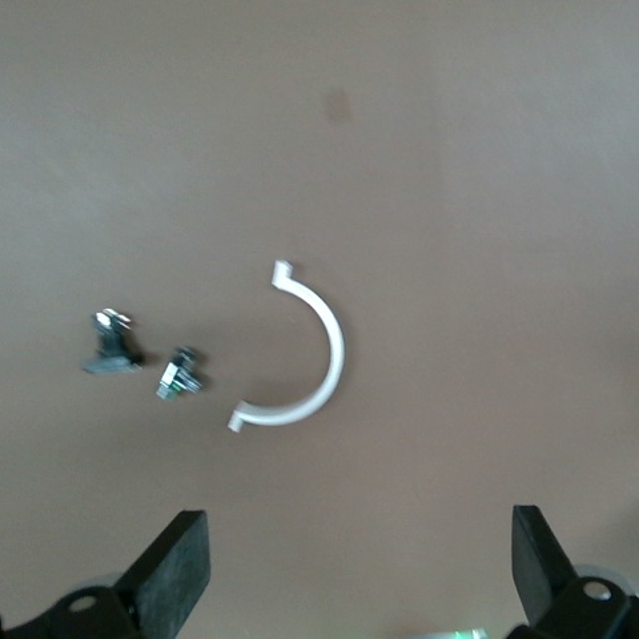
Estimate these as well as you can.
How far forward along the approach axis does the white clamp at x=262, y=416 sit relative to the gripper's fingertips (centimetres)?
40 cm

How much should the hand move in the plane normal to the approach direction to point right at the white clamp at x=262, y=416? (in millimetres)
left 136 mm, down 73 mm

